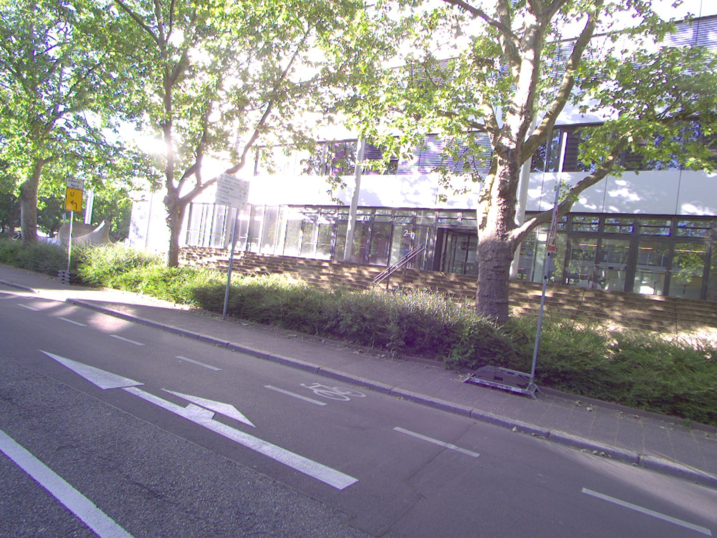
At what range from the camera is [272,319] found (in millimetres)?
10759

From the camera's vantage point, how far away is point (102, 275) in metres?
14.5

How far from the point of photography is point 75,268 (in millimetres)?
15584

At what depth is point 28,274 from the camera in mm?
16990

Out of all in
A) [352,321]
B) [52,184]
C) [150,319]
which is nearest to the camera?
[352,321]

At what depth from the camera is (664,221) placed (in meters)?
21.3

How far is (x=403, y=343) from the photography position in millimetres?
8686

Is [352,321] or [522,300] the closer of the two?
[352,321]

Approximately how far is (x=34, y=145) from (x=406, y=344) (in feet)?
50.9

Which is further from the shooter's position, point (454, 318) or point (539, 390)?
point (454, 318)

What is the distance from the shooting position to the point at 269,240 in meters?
39.7

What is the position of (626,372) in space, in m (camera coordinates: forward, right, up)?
(7.63, 4.64, -1.72)

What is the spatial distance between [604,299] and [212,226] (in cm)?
2570

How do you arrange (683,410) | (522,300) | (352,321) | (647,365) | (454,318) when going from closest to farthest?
(683,410)
(647,365)
(454,318)
(352,321)
(522,300)

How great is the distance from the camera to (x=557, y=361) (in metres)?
7.52

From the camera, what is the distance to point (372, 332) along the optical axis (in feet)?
30.2

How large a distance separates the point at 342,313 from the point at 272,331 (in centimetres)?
187

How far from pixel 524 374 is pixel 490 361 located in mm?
815

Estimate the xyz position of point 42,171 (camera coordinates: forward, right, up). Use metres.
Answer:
(23.12, -16.45, 4.91)

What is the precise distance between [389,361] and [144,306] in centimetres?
738

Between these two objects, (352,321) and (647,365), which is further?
(352,321)

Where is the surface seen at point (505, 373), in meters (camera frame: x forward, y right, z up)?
(7.36, 2.46, -1.68)

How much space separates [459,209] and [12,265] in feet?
65.0
